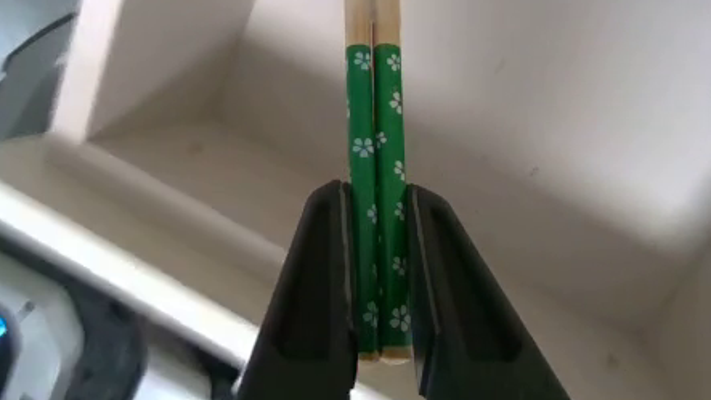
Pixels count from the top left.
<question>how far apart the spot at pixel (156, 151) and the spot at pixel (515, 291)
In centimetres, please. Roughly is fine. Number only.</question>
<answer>24</answer>
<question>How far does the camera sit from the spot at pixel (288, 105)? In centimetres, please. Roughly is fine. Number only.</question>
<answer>35</answer>
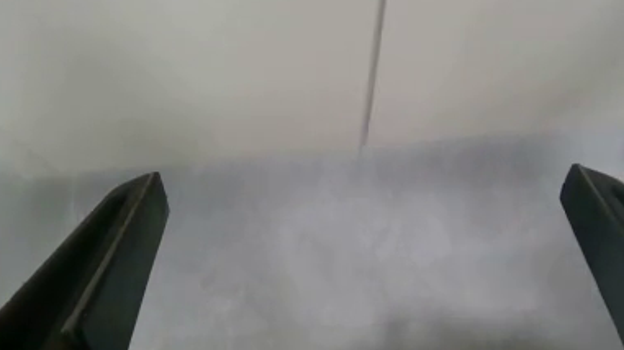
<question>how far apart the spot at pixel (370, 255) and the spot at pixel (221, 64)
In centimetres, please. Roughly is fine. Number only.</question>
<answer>36</answer>
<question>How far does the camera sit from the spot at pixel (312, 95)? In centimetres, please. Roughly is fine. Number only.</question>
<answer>55</answer>
